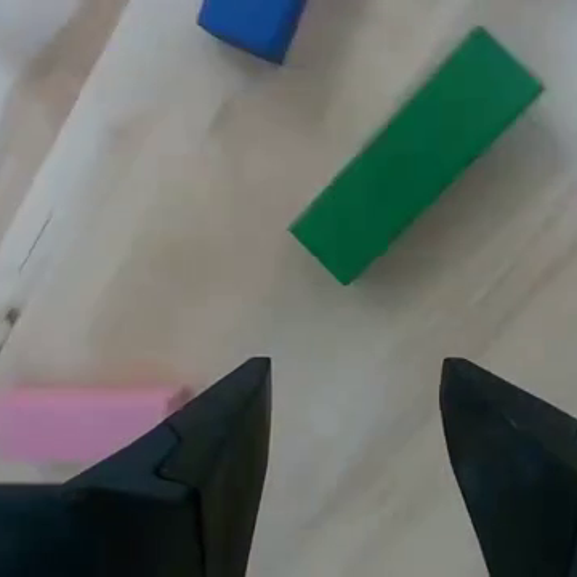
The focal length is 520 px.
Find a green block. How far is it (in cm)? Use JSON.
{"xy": [415, 154], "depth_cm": 14.6}
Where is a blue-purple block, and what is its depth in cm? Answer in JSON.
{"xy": [255, 24], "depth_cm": 15.1}
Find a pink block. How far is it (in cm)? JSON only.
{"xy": [79, 420], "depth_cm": 20.5}
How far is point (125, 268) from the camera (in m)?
0.19
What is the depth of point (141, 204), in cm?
18.3
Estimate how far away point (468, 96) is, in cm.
14.0
